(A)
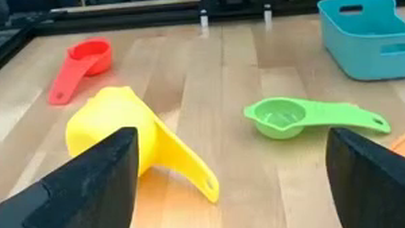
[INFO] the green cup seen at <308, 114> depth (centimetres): 42.0
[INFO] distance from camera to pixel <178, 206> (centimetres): 35.5
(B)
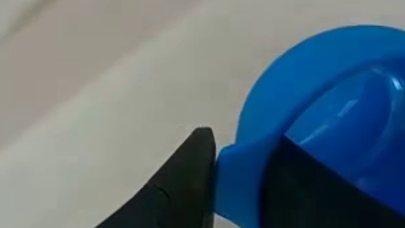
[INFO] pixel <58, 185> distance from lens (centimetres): 24.1
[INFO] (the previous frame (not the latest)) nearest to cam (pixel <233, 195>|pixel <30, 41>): pixel <233, 195>
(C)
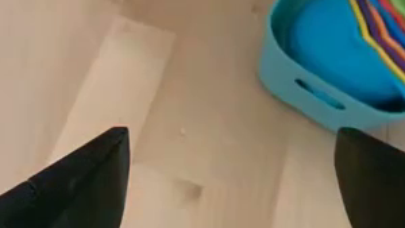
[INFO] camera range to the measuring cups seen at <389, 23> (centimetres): 25.4
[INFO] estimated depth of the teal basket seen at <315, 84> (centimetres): 26.8
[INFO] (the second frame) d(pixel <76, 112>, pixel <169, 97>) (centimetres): 5.1
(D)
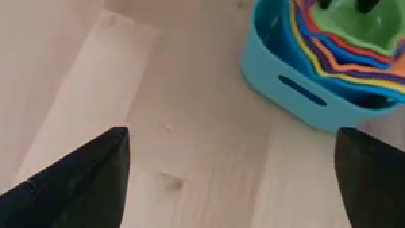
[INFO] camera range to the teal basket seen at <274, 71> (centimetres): 27.4
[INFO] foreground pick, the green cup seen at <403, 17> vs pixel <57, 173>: pixel <57, 173>
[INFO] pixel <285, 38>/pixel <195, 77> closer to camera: pixel <285, 38>
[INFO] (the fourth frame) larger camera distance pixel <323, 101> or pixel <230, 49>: pixel <230, 49>
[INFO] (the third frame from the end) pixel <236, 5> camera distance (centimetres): 21.9
